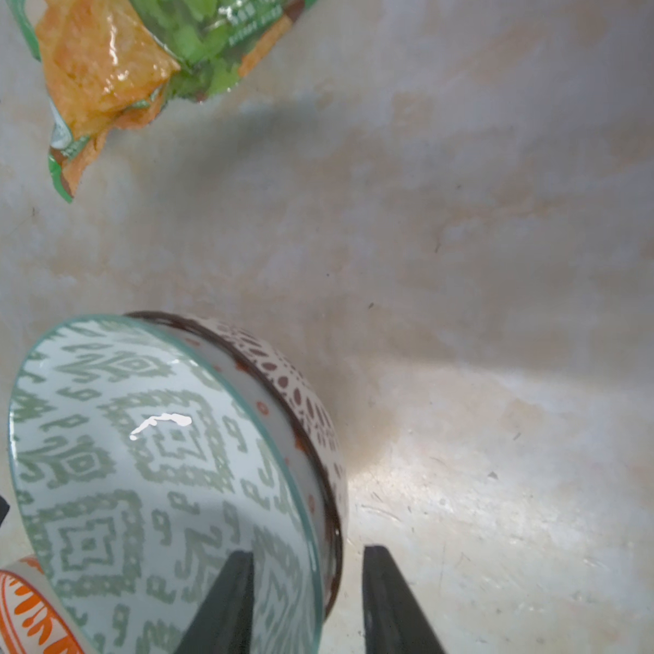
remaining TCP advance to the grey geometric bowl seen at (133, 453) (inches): 1.6
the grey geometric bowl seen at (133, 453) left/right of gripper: left
